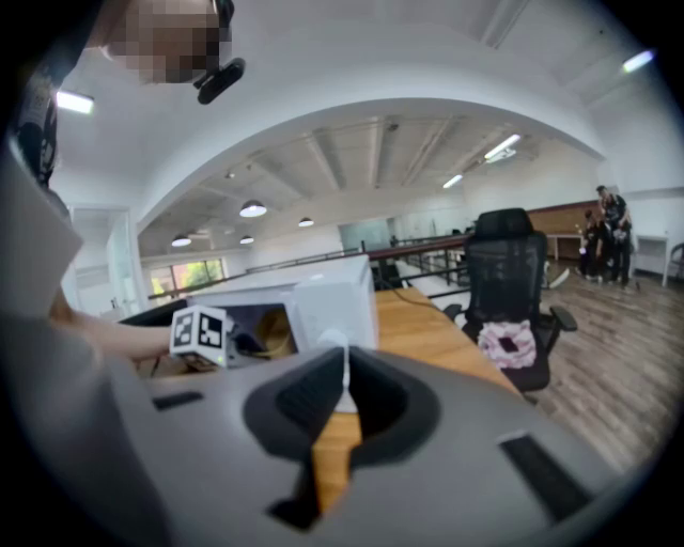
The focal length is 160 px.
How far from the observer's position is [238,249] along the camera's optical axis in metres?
5.001

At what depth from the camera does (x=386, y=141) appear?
10.286 feet

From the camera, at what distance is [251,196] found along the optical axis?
13.131ft

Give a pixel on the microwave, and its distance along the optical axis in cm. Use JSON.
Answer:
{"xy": [321, 305], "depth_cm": 19.9}

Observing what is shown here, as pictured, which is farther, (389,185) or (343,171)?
(389,185)

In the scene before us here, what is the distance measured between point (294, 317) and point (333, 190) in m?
5.544

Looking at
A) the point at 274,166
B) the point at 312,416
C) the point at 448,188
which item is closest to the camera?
the point at 312,416

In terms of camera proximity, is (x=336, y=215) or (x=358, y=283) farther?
(x=336, y=215)

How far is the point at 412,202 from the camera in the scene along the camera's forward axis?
4.944m

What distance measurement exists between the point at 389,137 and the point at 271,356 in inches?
168.79

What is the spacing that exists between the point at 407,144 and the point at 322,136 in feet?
6.771

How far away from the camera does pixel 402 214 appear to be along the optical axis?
197.88 inches

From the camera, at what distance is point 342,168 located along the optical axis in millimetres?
4069

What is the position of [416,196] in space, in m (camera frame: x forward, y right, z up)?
(4.911, 2.337, 2.417)

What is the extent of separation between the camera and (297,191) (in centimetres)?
450.6

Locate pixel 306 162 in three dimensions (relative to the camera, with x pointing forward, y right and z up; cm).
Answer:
(352.1, -101.3, 260.9)

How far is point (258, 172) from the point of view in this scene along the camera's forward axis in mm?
3172

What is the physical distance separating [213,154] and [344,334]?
1.911 m
